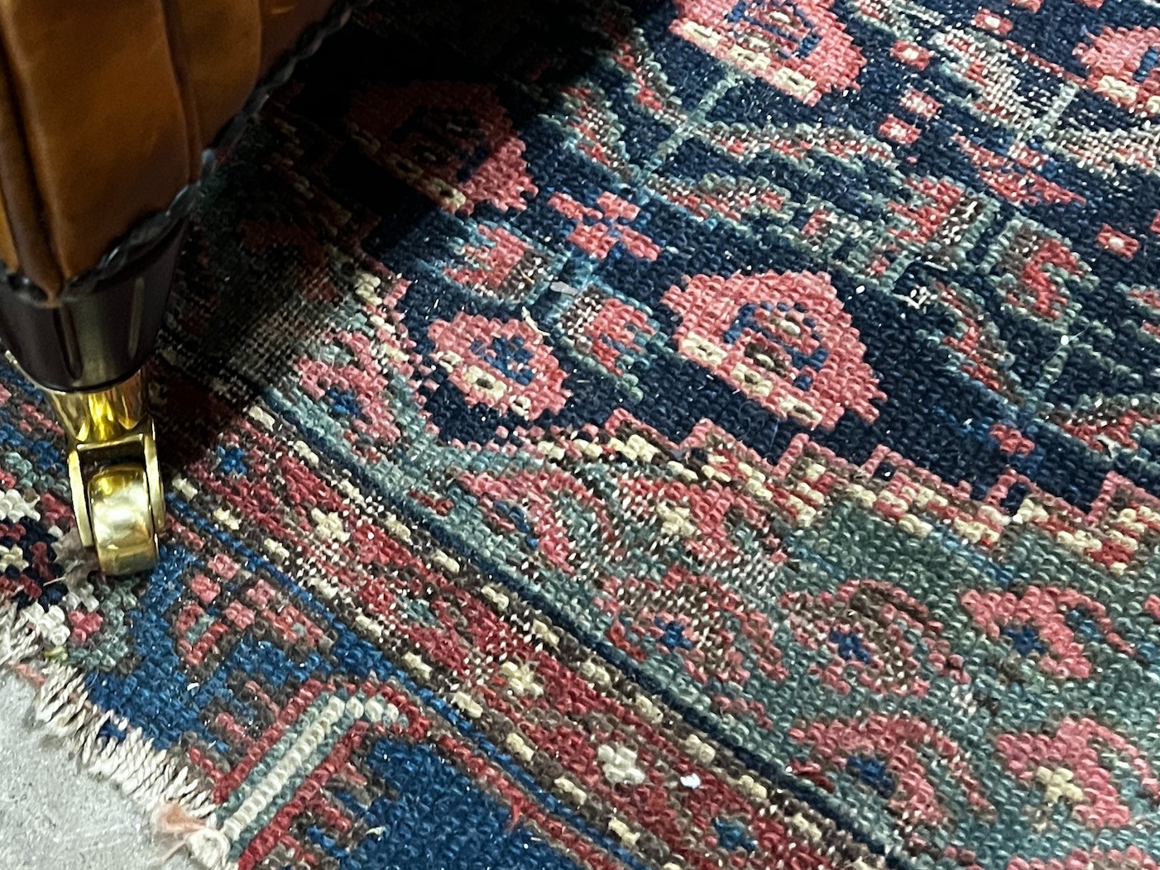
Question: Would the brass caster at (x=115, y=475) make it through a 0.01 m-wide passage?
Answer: nope

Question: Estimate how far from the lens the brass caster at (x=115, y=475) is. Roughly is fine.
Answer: around 29 in

